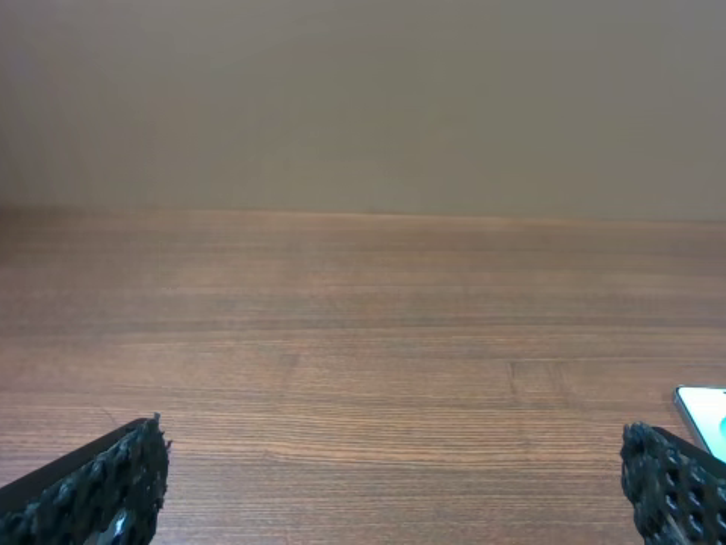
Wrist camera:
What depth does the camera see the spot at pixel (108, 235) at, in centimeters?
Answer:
59.4 cm.
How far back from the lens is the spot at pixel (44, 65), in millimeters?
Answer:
585 mm.
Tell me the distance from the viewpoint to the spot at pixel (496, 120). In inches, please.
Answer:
22.2 in.
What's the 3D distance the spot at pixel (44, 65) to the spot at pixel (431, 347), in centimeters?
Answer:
54.4 cm.
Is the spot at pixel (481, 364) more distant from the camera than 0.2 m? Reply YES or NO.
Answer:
YES.
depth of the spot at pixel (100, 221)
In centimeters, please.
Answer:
62.9 cm.
